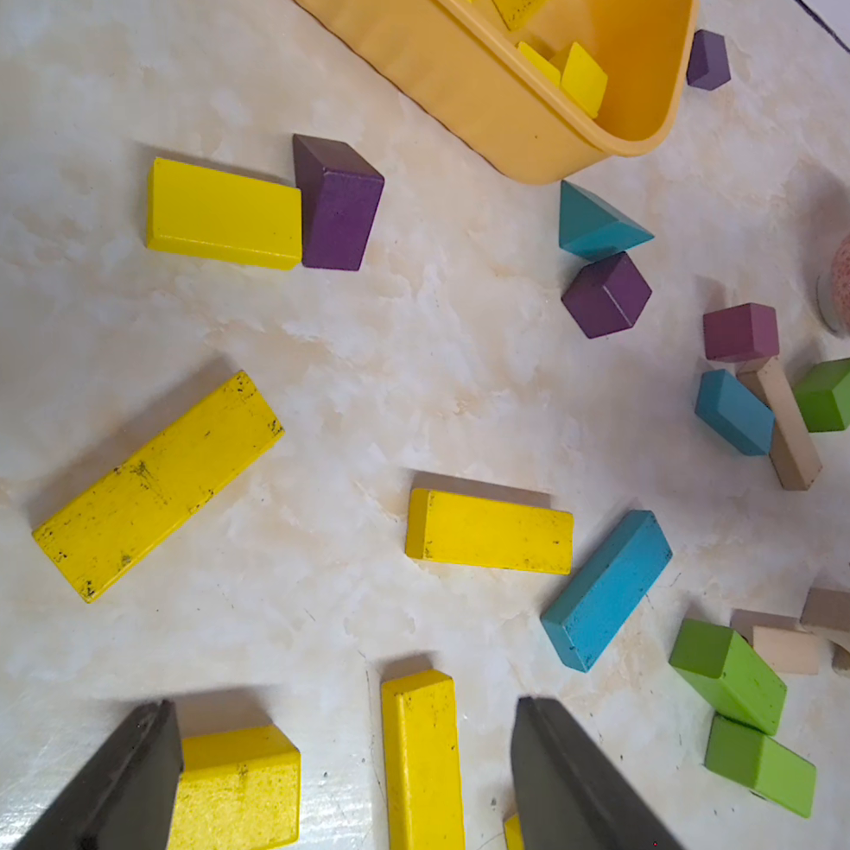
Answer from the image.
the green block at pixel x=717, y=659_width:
0.04 meters
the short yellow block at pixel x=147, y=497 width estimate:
0.03 meters
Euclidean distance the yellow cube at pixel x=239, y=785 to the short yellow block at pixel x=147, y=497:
0.10 meters
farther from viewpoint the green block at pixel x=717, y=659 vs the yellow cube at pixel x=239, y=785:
the green block
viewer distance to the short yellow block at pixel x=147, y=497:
0.20 meters
